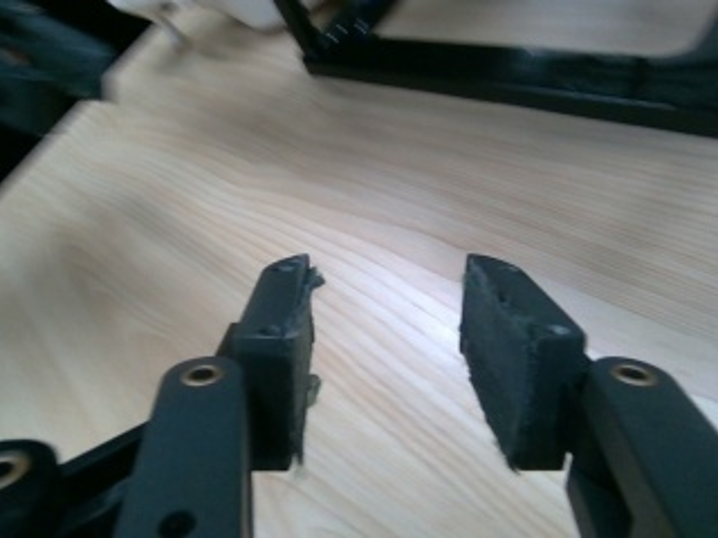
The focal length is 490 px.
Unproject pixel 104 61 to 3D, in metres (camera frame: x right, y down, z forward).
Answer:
(-0.108, -0.088, 0.203)

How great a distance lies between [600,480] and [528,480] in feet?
0.34

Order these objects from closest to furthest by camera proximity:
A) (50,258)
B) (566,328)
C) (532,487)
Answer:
1. (566,328)
2. (532,487)
3. (50,258)

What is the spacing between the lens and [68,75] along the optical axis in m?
0.21

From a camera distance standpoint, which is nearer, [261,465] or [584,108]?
[261,465]

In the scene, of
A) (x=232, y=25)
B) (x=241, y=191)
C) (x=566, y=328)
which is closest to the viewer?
(x=566, y=328)

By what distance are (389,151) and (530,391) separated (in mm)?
210

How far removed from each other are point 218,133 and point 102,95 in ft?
0.47

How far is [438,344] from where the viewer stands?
7.79 inches

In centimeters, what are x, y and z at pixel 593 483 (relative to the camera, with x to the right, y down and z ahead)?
(3.3, 3.0, 7.0)

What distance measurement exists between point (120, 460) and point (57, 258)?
357 mm

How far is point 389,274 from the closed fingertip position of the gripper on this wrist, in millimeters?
113

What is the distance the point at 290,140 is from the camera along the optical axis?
0.31 metres

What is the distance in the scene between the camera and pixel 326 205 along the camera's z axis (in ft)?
0.88

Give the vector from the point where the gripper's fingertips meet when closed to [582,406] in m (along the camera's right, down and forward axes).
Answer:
(0.026, 0.014, -0.040)

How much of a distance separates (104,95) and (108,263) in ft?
0.49

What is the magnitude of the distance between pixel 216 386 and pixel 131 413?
216 millimetres

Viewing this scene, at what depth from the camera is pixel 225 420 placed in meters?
0.06

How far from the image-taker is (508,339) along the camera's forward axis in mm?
80

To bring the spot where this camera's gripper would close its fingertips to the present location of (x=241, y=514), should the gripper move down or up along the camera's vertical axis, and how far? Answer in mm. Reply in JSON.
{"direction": "down", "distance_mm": 18}

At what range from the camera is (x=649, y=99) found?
0.20 metres

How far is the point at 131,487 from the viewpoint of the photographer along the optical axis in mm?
51

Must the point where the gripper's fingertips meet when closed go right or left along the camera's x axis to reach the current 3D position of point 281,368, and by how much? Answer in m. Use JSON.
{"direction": "left", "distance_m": 0.018}

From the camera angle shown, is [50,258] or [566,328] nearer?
[566,328]

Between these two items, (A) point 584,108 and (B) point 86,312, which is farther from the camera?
(B) point 86,312

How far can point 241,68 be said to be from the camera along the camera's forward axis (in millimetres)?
388

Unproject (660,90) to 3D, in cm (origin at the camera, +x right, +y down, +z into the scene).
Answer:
(12.3, -7.3, 20.0)
